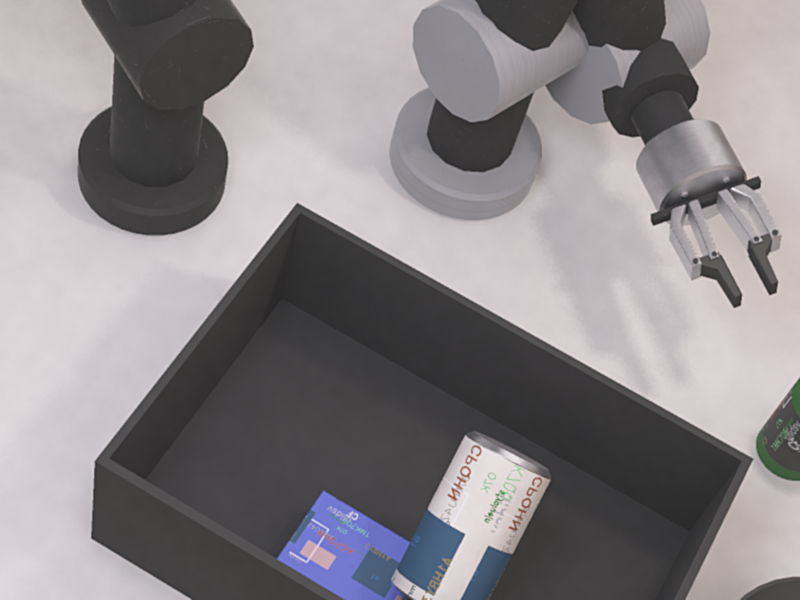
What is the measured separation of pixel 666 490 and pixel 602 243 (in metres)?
0.255

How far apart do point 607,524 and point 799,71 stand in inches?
21.30

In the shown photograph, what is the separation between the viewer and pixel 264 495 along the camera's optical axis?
1216mm

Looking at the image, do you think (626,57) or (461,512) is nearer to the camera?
(461,512)

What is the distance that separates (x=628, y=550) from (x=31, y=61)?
646 mm

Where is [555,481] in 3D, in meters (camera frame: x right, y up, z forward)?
(0.120, -0.140, 1.266)

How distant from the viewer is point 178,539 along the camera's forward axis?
110.2 cm

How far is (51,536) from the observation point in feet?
3.848

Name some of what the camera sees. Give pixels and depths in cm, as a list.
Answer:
- box [345, 551]: 117.2 cm

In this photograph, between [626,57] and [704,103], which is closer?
[626,57]

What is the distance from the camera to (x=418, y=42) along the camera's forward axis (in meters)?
1.292

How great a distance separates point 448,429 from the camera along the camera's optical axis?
1275 millimetres

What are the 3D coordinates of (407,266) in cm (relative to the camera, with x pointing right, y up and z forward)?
(0.5, 2.5, 120.8)

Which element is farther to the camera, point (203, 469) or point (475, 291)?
point (475, 291)

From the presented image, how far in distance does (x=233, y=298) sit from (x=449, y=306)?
0.525 feet

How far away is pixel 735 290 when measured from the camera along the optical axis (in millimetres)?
1211

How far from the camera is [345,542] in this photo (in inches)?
46.28

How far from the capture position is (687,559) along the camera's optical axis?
3.801ft
